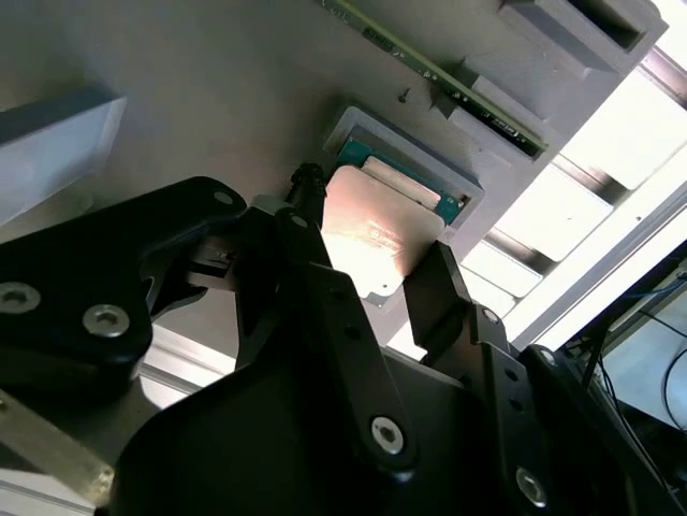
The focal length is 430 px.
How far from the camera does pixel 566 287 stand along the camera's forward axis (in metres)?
0.192

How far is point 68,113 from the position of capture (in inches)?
4.97

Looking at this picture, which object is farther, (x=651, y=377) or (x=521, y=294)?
(x=651, y=377)

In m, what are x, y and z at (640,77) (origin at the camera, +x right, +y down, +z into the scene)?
(0.103, -0.061, 0.146)

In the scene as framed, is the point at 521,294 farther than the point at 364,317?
Yes

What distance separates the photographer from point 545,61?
0.137 m

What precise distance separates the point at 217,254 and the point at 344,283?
3.6 centimetres

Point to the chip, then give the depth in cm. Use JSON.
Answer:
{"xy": [376, 243], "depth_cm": 15.4}

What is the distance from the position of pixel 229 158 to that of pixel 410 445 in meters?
0.126

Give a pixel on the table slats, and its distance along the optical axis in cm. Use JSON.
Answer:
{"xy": [557, 216], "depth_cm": 17.4}

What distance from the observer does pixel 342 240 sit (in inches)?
5.99

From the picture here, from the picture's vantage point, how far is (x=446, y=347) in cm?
12.4

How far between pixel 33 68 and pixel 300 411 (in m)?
0.154

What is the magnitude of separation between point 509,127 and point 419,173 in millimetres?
33

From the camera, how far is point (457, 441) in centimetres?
7.6

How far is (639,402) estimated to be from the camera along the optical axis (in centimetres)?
123.3

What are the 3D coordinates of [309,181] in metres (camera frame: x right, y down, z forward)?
(-0.011, -0.024, 0.142)

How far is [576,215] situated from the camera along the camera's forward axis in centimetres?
17.4

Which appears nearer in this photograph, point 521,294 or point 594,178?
point 594,178
